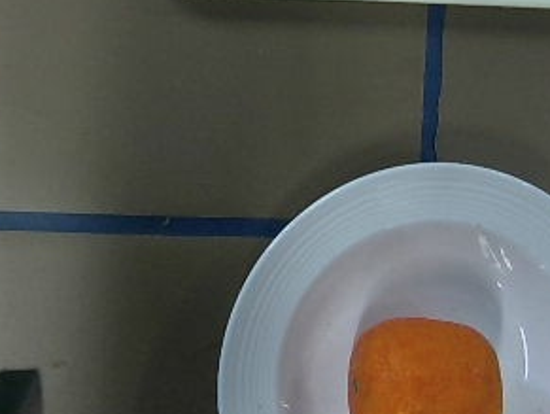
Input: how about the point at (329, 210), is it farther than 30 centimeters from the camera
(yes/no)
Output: Yes
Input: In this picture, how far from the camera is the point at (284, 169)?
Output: 46.9 centimeters
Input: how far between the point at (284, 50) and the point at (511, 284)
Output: 17.2 centimeters
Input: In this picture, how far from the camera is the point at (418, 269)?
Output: 47.2 centimeters
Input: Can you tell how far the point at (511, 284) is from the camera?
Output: 47.9 centimeters
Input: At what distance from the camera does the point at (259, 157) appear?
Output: 46.5 centimeters
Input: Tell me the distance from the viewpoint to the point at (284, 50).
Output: 46.2 centimeters
